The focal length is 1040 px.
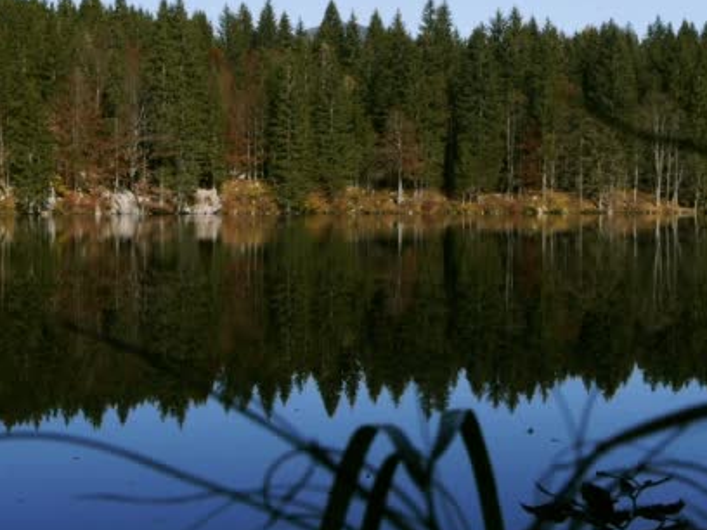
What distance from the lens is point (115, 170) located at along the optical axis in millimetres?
66246

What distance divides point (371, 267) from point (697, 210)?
47716 mm

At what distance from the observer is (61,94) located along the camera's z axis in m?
67.1

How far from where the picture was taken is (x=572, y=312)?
22.4 metres

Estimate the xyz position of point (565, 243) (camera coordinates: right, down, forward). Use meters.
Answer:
(8.65, -0.88, 42.23)

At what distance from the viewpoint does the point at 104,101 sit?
229 ft

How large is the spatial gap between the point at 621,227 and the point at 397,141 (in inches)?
906

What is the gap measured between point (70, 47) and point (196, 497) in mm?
74282

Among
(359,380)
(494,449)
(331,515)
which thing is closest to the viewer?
(331,515)

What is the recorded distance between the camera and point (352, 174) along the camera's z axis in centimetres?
7231

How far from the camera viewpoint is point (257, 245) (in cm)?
4037

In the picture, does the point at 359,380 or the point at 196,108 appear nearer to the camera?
the point at 359,380

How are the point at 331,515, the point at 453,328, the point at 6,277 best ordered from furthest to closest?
the point at 6,277, the point at 453,328, the point at 331,515

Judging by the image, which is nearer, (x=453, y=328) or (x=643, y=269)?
(x=453, y=328)

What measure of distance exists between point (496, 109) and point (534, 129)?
10.4 ft

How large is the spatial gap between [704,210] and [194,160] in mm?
34737

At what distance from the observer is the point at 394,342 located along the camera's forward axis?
1894cm

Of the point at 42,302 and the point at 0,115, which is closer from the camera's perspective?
the point at 42,302

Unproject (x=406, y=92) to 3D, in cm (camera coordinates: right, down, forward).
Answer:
(393, -1282, 7755)

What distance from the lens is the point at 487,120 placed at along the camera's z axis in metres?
75.6

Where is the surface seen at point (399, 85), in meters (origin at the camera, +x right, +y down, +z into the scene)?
(3.50, -13.67, 79.50)

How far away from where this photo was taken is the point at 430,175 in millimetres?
74553

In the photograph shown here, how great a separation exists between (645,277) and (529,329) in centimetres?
915
